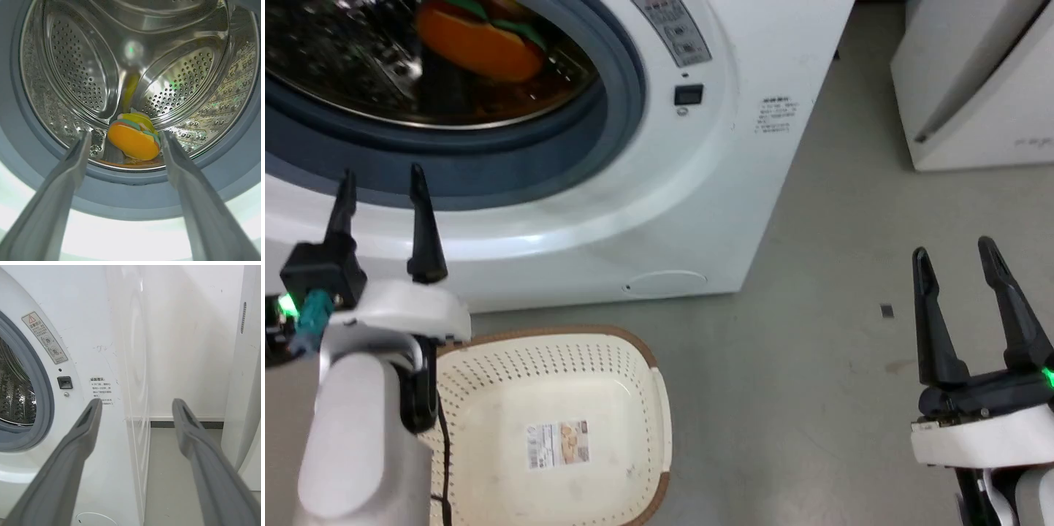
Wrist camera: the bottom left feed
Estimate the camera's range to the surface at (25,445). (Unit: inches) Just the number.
15

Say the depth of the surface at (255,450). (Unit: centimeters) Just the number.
47

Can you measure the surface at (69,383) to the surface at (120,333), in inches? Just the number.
5

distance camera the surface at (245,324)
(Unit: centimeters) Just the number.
45

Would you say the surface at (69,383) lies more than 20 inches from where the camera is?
no

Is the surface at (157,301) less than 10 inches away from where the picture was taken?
no

